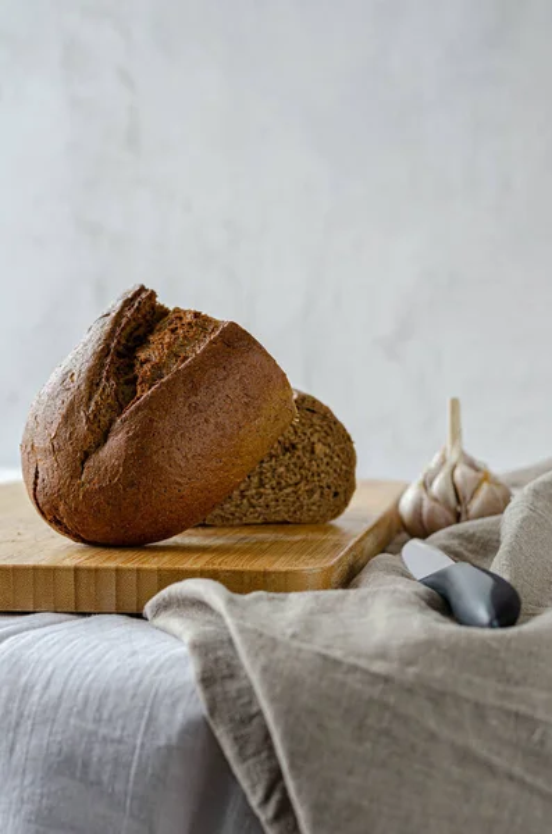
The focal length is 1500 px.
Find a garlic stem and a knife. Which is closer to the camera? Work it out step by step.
Garlic stem: pixel (453, 431), depth: about 89.4 cm
Knife: pixel (463, 587), depth: about 61.1 cm
Depths: 61.1 < 89.4
Closer: knife
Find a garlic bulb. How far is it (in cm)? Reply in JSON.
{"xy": [451, 488], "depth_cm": 86.2}
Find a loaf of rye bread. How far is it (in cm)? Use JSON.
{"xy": [152, 423], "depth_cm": 69.4}
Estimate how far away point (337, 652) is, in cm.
55.8
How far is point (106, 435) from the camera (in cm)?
70.5
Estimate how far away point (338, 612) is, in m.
0.592
